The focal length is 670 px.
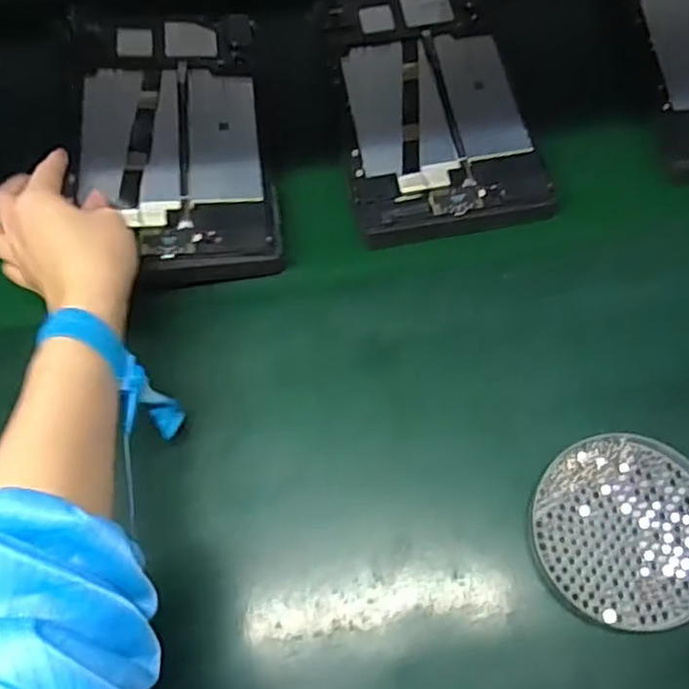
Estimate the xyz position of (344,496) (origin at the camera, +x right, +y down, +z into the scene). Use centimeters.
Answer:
(0.0, 9.9, 43.3)

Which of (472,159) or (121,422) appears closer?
(121,422)

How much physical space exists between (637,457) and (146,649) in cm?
30.7

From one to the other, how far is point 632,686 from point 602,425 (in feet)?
0.526

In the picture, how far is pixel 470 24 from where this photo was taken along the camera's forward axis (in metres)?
0.570

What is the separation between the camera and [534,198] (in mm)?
496

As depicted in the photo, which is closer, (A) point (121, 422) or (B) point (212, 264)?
(A) point (121, 422)

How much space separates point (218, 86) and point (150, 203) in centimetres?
12.7

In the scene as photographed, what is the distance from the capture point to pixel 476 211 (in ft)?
1.633

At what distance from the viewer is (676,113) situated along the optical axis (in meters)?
0.524

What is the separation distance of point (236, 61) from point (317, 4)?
9.4cm

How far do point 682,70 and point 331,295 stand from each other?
1.137 feet

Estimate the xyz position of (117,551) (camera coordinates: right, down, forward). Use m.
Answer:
(-0.100, 0.092, 0.299)

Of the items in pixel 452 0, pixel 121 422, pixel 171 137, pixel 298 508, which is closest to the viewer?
pixel 121 422

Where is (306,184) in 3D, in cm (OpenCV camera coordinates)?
(-2.9, -12.3, 51.7)

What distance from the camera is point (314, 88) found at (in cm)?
55.6

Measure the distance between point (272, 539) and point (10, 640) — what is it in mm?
197

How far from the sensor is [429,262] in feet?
1.637

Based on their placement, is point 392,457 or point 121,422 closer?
point 121,422

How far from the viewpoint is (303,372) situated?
47.3 cm

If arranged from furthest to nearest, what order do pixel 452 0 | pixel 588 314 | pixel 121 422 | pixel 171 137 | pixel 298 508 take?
pixel 452 0 > pixel 171 137 > pixel 588 314 > pixel 298 508 > pixel 121 422

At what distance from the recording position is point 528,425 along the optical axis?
1.491 ft

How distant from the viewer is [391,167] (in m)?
0.517
